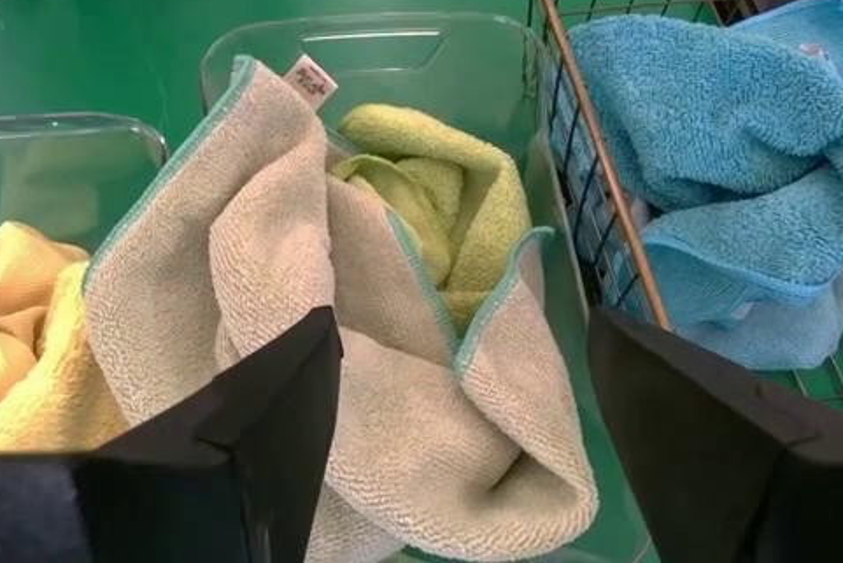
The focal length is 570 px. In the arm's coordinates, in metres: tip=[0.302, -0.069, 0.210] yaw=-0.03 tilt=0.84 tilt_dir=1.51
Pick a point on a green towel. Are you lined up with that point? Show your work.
Green towel: pixel (446, 178)
Going straight down, the gripper lands at: (424, 440)
Error right in the picture ≈ 0.017 m
Error up in the picture ≈ 0.152 m
Picture right, in the arm's axes = (cos(yaw), sin(yaw)) = (cos(-0.03), sin(-0.03)) = (1.000, -0.030)
Picture up, in the arm's axes = (-sin(yaw), cos(yaw)) = (0.030, 1.000)
Move = error right · picture right + error up · picture up = 0.017 · (1.000, -0.030) + 0.152 · (0.030, 1.000) = (0.022, 0.151) m
Target = tip + move = (0.302, -0.069) + (0.022, 0.151) = (0.324, 0.082) m
Distance to move = √(0.022² + 0.151²) = 0.153 m
Lined up (within 0.02 m)? 0.153 ≥ 0.02, so no
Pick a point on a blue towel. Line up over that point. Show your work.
Blue towel: pixel (756, 144)
Going straight down, the gripper lands at: (424, 440)
Error right in the picture ≈ 0.150 m
Error up in the picture ≈ 0.125 m
Picture right, in the arm's axes = (cos(yaw), sin(yaw)) = (cos(-0.03), sin(-0.03)) = (1.000, -0.030)
Picture up, in the arm's axes = (-sin(yaw), cos(yaw)) = (0.030, 1.000)
Move = error right · picture right + error up · picture up = 0.150 · (1.000, -0.030) + 0.125 · (0.030, 1.000) = (0.154, 0.120) m
Target = tip + move = (0.302, -0.069) + (0.154, 0.120) = (0.456, 0.051) m
Distance to move = √(0.154² + 0.120²) = 0.195 m
Already lined up (within 0.02 m)? 0.195 ≥ 0.02, so no
